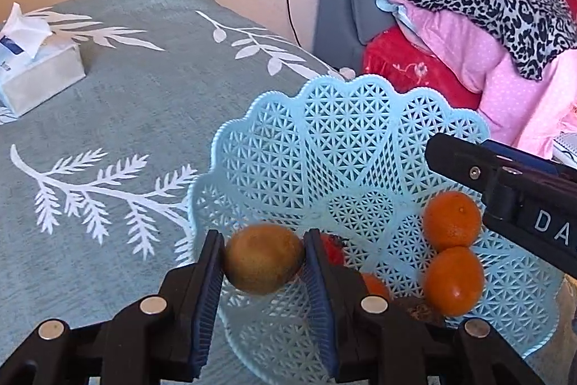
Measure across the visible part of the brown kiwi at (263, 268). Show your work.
Real size ≈ 2.5 cm
Edge pixels: (263, 223), (263, 295)
Apparent size = 295 - 223 = 72 px
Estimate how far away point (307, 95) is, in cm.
22.7
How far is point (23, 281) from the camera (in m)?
0.166
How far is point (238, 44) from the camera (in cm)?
38.3
